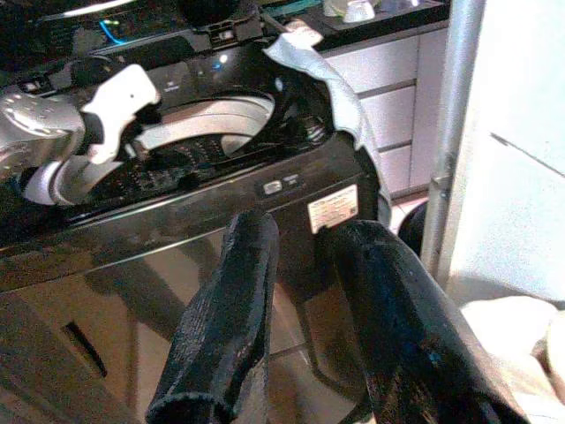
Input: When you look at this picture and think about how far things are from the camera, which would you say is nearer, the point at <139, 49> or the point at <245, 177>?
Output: point at <245, 177>
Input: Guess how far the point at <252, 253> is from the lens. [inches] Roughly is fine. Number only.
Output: 3
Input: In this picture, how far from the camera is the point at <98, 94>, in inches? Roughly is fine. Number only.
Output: 15
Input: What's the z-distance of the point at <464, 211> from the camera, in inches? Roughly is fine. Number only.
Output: 14
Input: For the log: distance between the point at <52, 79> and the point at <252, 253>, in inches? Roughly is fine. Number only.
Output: 25
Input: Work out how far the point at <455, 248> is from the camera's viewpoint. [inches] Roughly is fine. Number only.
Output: 15
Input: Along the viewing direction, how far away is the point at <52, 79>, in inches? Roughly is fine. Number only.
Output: 22
